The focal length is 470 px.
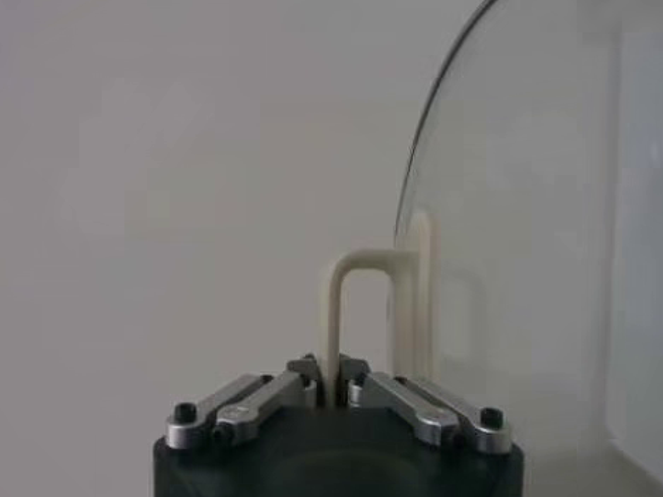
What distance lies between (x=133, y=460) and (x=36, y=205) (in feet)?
1.132

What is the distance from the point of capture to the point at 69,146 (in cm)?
53.2

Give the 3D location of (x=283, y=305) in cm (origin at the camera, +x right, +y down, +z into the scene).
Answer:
(-5.8, 6.8, 55.5)

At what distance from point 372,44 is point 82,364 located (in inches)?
20.41

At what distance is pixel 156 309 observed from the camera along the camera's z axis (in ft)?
1.828

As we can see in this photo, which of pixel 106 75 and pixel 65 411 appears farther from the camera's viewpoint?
pixel 65 411

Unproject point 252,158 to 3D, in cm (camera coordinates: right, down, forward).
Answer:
(-9.2, -10.3, 53.1)

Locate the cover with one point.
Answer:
(560, 228)

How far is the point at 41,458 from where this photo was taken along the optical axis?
585 millimetres

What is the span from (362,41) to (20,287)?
1.656 feet

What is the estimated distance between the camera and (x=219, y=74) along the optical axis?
0.517 meters

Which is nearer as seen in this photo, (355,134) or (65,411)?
(355,134)

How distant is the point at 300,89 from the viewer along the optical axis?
51.9 centimetres

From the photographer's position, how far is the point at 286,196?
1.761ft

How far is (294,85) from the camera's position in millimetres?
518

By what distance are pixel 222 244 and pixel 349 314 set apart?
17.2 cm

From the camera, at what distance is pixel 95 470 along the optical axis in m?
0.587
